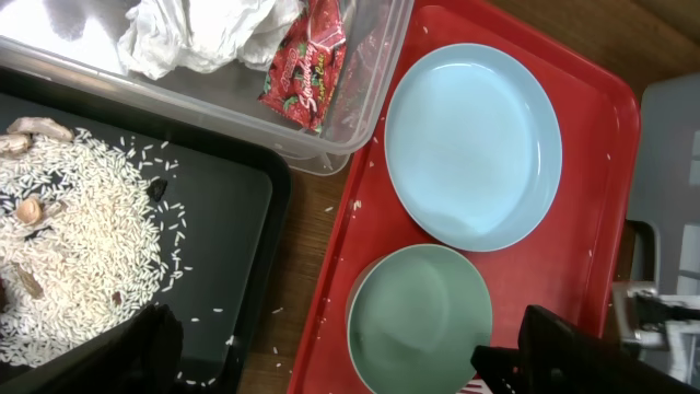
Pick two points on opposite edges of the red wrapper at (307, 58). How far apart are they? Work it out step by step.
Physical span: about 5.0 cm
Edge pixels: (278, 49), (339, 70)
Span in the image = sqrt((339 - 278)^2 + (70 - 49)^2) = 65 px
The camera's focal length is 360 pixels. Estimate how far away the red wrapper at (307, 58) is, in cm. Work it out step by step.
Depth = focal length * physical span / span in the image = 360 * 5.0 / 65 = 27.7 cm
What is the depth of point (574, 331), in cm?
7.5
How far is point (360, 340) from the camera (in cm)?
29.0
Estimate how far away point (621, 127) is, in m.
0.387
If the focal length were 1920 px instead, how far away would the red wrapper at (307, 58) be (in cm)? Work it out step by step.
Depth = focal length * physical span / span in the image = 1920 * 5.0 / 65 = 147.7 cm
